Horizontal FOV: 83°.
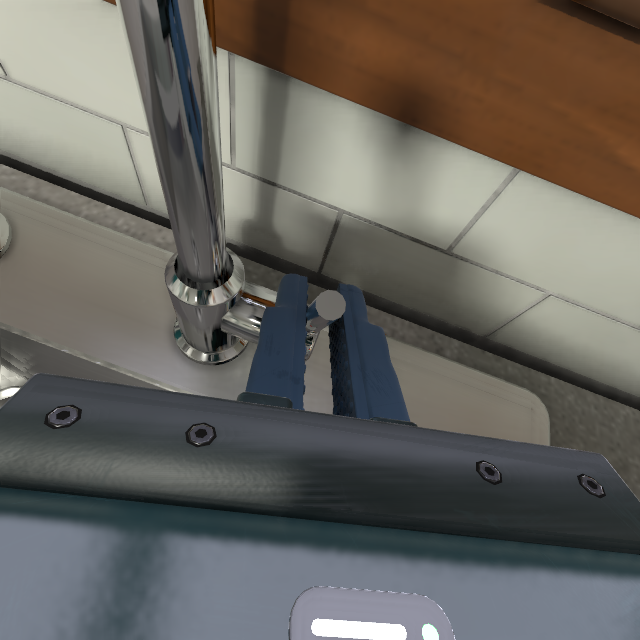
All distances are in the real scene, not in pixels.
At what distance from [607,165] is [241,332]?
0.632 feet

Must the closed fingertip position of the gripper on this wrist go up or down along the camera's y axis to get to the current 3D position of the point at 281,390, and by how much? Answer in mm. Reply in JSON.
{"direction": "down", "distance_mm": 26}

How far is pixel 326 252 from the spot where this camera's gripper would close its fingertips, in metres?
0.14

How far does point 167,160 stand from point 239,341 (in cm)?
15.0

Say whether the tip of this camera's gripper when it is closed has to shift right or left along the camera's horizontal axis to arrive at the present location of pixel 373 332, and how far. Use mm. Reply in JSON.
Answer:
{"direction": "right", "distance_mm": 19}

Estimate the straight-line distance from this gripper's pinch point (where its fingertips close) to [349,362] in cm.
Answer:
5.4

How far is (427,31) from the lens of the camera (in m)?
0.14

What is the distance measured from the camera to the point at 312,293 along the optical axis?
0.29m

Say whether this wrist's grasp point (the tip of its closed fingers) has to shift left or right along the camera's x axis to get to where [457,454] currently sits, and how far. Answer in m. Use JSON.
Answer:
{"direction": "right", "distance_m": 0.026}

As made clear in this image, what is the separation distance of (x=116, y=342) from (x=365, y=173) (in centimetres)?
19.6

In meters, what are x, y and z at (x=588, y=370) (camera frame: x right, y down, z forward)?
(0.232, 0.044, 0.309)

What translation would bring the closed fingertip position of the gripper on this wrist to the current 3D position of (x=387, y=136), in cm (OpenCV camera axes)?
(3.7, -8.9, 3.7)

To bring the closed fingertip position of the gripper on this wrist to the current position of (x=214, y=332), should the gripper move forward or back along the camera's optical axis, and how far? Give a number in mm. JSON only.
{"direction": "forward", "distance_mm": 63}

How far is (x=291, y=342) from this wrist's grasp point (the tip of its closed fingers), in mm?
51

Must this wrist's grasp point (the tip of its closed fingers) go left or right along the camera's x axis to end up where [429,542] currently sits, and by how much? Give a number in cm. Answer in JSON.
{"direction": "right", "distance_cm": 1.6}

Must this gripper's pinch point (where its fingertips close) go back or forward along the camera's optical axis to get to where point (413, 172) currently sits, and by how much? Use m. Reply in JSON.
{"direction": "forward", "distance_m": 0.050}

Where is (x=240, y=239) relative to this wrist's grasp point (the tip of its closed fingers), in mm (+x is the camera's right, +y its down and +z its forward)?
(-67, -60, 151)

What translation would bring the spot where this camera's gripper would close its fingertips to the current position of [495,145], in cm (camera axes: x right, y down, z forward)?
(8.1, -7.1, 1.1)

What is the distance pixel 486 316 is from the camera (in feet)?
0.95

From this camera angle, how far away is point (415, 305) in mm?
306
